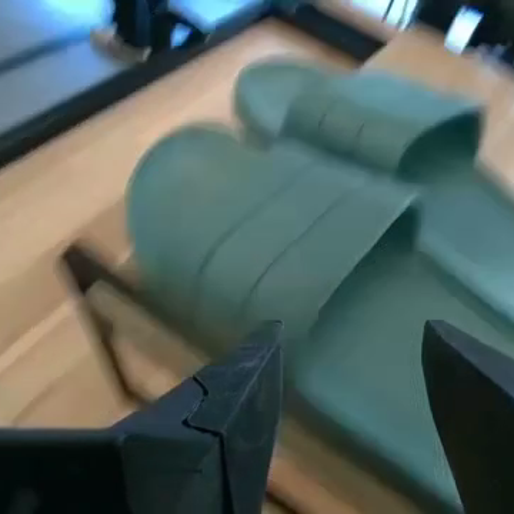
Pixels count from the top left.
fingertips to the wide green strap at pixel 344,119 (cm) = 17.0
